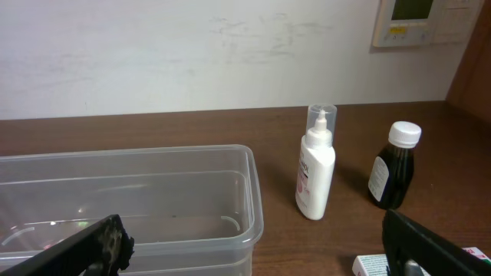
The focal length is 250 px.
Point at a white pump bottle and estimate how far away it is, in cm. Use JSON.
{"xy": [316, 170], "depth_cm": 27.4}
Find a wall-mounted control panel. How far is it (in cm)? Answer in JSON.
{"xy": [419, 21], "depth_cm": 53.6}
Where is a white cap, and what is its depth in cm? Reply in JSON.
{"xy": [404, 135], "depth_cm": 27.9}
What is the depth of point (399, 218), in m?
0.083
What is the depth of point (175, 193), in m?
0.308
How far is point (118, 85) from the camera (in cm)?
58.8
